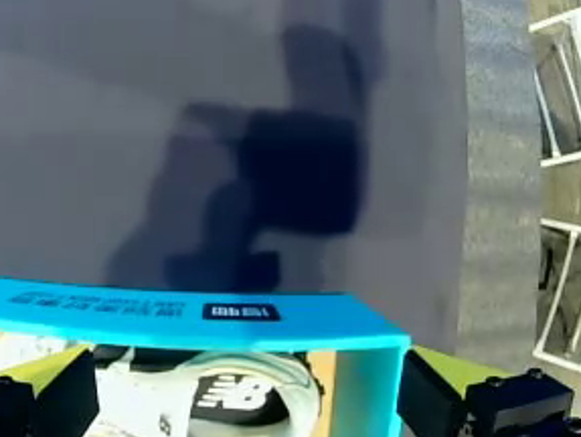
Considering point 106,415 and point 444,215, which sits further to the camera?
point 444,215

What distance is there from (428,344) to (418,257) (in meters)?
0.09

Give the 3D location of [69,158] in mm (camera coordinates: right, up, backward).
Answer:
(-204, 54, -357)

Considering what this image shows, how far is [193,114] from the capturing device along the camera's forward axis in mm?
376

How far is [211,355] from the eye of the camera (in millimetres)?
298

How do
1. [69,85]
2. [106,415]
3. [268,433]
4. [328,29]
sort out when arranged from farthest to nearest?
1. [328,29]
2. [69,85]
3. [268,433]
4. [106,415]

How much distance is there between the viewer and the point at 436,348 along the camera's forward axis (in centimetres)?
42.1

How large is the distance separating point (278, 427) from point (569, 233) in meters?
1.42

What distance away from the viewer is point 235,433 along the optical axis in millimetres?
303

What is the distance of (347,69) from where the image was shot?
0.40 meters

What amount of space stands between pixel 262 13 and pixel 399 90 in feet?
0.52

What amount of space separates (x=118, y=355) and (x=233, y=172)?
188 millimetres

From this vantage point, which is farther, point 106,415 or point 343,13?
point 343,13

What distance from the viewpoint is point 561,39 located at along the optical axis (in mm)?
1340

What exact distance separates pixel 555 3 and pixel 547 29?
422mm

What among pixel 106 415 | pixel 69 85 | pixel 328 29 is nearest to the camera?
pixel 106 415

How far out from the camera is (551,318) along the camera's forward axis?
4.249 feet

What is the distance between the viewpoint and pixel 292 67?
39.1cm

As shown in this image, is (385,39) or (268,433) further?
(385,39)

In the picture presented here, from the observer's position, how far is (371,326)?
28.8 cm

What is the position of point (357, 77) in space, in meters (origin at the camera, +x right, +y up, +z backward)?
(0.067, 0.137, -0.402)

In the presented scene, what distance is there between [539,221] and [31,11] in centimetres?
61.0

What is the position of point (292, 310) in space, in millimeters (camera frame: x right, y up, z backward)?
(2, -71, -327)
